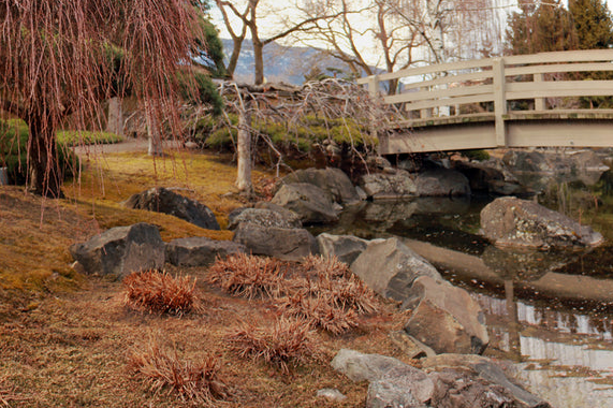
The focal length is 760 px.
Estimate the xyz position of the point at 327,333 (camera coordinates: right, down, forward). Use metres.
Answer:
(0.16, 0.89, 5.41)

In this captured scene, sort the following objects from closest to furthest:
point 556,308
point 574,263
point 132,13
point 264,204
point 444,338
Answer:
point 132,13 < point 444,338 < point 556,308 < point 574,263 < point 264,204

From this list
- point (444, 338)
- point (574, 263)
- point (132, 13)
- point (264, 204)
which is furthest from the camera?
point (264, 204)

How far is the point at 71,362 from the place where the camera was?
13.6 feet

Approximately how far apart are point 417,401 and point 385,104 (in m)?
10.3

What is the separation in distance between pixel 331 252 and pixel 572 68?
23.0 ft

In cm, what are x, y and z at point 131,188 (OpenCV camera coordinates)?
(-244, -24, 1111)

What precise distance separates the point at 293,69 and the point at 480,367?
21569 millimetres

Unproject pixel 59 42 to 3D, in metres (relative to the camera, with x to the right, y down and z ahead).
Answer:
(-1.28, -0.85, 4.10)

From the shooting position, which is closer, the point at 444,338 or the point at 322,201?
the point at 444,338

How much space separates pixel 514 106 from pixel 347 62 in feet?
19.4

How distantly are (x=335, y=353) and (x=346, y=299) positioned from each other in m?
1.12

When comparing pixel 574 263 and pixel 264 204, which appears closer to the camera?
pixel 574 263

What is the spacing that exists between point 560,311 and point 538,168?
14.2 metres

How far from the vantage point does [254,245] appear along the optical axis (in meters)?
7.84

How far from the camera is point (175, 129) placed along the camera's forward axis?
15.2 ft

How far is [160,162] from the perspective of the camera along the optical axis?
13931 millimetres

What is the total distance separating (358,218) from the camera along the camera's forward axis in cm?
1278

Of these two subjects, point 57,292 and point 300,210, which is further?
point 300,210

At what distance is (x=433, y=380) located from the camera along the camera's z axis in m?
4.44

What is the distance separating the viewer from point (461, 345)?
542 cm

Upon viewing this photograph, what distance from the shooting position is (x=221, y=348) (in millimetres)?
4629

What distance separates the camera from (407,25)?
795 inches
